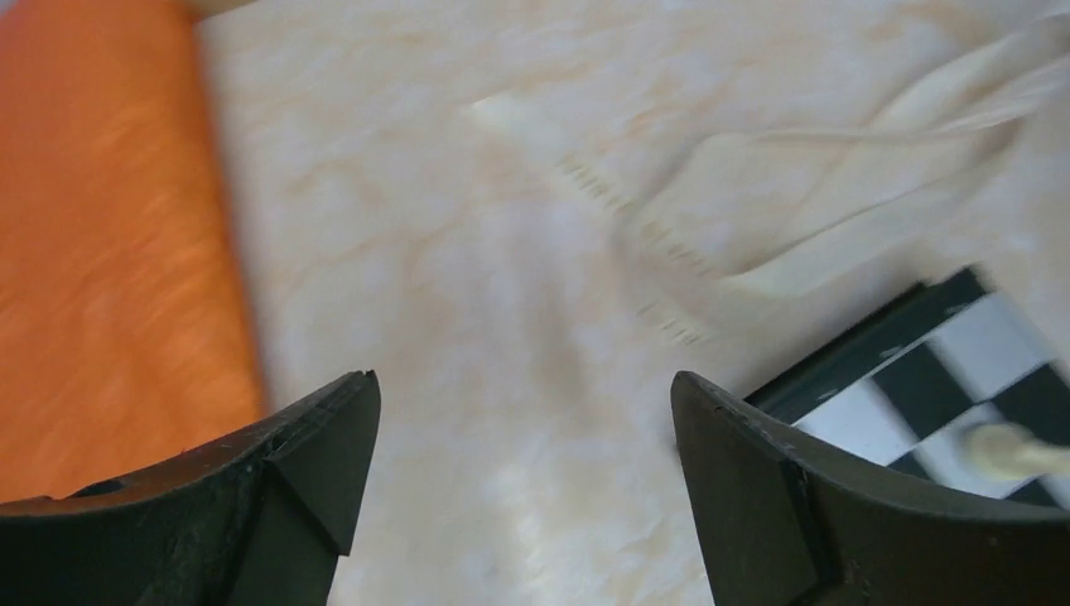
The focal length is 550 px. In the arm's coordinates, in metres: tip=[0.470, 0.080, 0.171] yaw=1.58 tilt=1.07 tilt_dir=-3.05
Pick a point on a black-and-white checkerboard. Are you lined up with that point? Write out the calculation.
Black-and-white checkerboard: at (970, 378)
Going straight down, the gripper lands at: (565, 399)
Gap right in the image ~ 0.184 m
Gap up in the image ~ 0.008 m
Image right, in the arm's axes = (cos(yaw), sin(yaw)) = (cos(1.58), sin(1.58)) = (-0.009, 1.000)
Image up, in the arm's axes = (-sin(yaw), cos(yaw)) = (-1.000, -0.009)
Move = gap right * image right + gap up * image up = 0.184 * (-0.009, 1.000) + 0.008 * (-1.000, -0.009) = (-0.010, 0.184) m
Target = tip + move = (0.470, 0.080) + (-0.010, 0.184) = (0.460, 0.264) m
Distance to move = sqrt((-0.010)**2 + 0.184**2) = 0.184 m
Lined up (within 0.02 m)? 0.184 >= 0.02, so no
